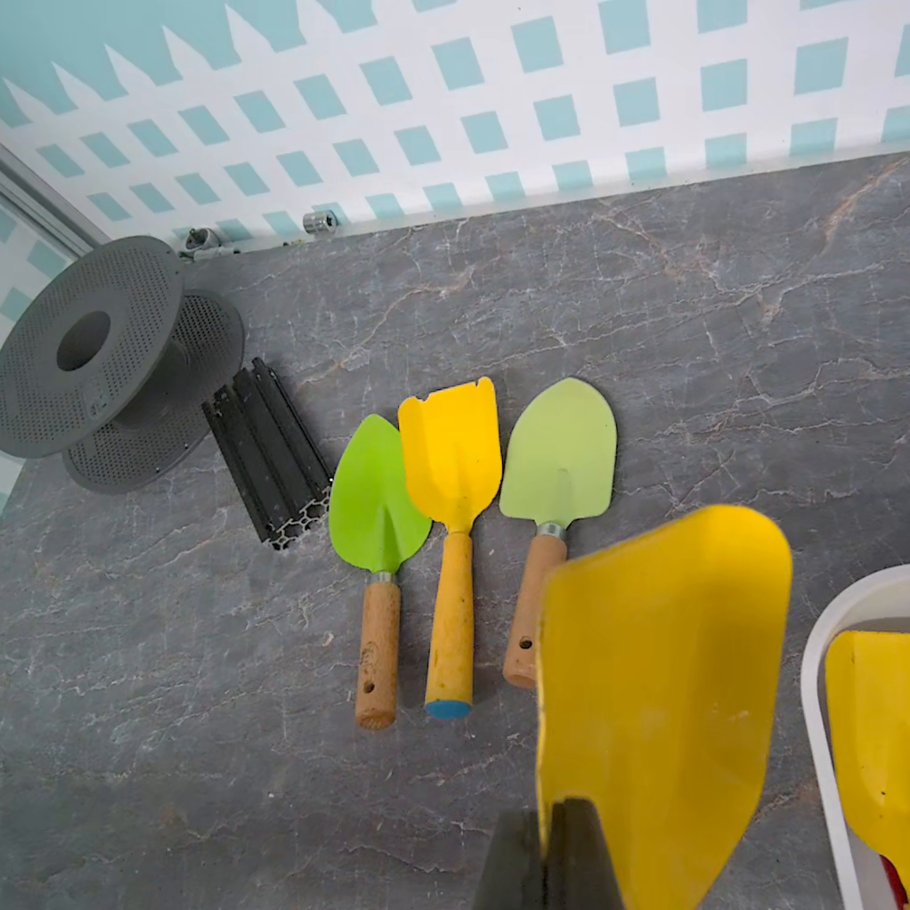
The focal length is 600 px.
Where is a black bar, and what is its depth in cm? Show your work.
Pixel: (264, 452)
Opposite edges: (230, 473), (309, 433)
Span in pixels = √((309 − 230)² + (473 − 433)²) = 89 px
Physical span ≈ 6.8 cm
Distance = focal length × physical span / span in pixels = 600 × 6.8 / 89 = 45.8 cm
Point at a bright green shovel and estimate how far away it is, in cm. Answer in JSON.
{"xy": [378, 499], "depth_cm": 41.4}
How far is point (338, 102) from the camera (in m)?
0.47
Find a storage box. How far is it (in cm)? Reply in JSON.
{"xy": [839, 602], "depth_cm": 24.5}
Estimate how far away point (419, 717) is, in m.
0.35
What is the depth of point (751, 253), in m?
0.40
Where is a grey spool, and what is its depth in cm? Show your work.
Pixel: (89, 348)
Opposite edges: (66, 465), (172, 250)
Span in pixels = √((172 − 66)² + (465 − 250)²) = 240 px
Physical span ≈ 20.9 cm
Distance = focal length × physical span / span in pixels = 600 × 20.9 / 240 = 52.2 cm
